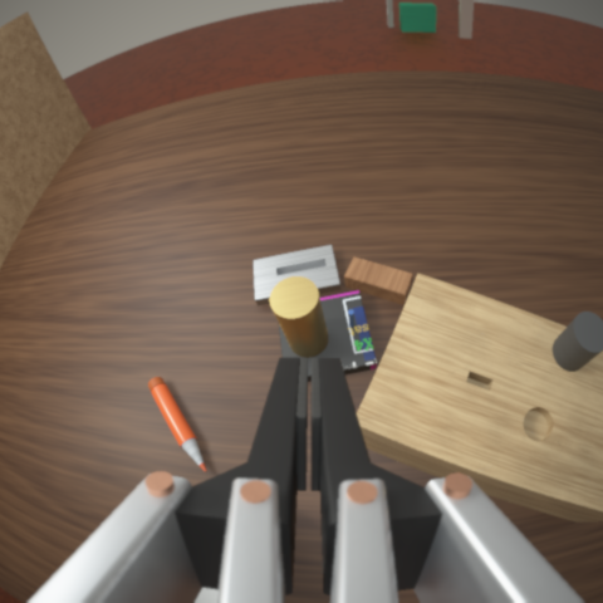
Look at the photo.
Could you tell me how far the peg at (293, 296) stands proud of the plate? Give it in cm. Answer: 6.3
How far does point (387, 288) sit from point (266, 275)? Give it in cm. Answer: 10.9
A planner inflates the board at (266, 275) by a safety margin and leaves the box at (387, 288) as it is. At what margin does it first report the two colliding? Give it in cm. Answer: 0.4
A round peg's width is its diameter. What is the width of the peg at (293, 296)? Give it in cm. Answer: 3.1
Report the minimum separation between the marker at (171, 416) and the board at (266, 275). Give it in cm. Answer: 10.7
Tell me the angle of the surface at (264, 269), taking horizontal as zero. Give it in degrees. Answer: 0
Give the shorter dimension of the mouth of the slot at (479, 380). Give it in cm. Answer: 0.7
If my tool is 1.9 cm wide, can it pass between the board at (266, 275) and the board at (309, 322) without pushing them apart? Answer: No
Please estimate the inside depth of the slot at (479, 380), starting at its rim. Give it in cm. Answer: 1.0
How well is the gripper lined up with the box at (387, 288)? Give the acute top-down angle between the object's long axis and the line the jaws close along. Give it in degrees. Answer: 25
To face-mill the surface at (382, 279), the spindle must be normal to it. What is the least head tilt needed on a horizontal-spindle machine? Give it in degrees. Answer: 89
